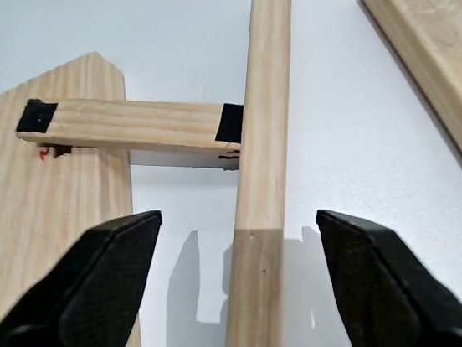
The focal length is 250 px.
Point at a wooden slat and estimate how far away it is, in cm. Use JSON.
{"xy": [254, 318], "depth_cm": 9.7}
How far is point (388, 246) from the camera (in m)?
0.063
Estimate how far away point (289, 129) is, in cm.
14.3
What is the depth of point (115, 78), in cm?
17.4
